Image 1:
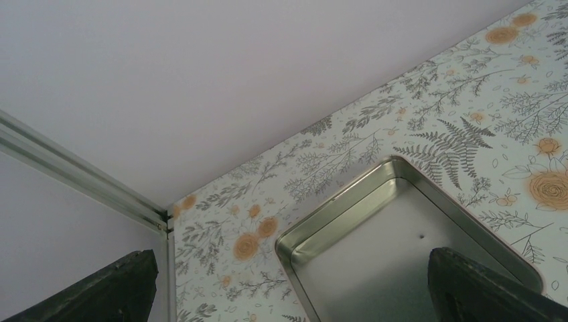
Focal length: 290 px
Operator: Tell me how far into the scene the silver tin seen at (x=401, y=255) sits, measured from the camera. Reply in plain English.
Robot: Depth: 31.9cm.
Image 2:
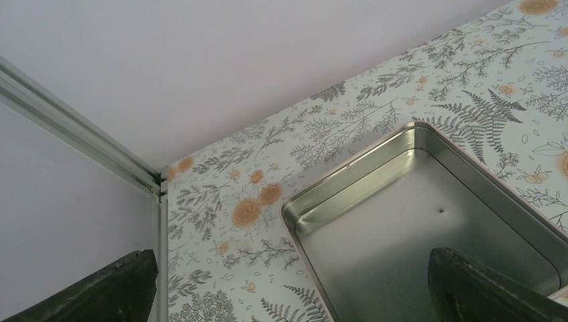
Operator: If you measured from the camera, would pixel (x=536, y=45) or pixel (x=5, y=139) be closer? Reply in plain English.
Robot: Pixel (x=5, y=139) is nearer.
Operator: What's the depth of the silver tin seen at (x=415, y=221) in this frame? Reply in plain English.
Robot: That's 30.2cm.
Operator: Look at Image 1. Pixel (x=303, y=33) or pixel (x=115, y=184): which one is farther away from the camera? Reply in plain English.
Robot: Pixel (x=115, y=184).
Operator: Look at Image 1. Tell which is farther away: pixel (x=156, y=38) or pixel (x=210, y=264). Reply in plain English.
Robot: That would be pixel (x=210, y=264).
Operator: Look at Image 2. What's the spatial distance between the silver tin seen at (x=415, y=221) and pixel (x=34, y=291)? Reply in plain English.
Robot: It comes to 38.1cm.
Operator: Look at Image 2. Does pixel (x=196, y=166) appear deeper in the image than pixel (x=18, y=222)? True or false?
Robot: true
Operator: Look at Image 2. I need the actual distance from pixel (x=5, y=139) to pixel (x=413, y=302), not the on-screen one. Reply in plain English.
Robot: roughly 44.7cm
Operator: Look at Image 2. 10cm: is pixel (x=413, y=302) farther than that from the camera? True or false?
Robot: true
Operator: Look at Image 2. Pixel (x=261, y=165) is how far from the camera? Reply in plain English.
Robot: I'd say 41.7cm.
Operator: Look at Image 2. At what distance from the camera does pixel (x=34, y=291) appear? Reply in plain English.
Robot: 27.3cm from the camera.
